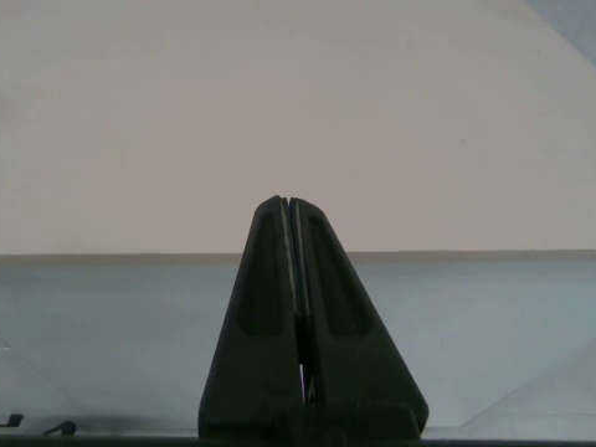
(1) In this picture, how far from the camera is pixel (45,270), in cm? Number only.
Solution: 35.5
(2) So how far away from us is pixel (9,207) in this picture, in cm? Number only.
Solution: 36.7
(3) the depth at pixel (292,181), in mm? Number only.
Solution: 417
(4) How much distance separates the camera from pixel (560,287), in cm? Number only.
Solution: 44.3
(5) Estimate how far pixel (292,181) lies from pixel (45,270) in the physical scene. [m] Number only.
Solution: 0.250
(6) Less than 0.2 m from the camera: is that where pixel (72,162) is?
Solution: No
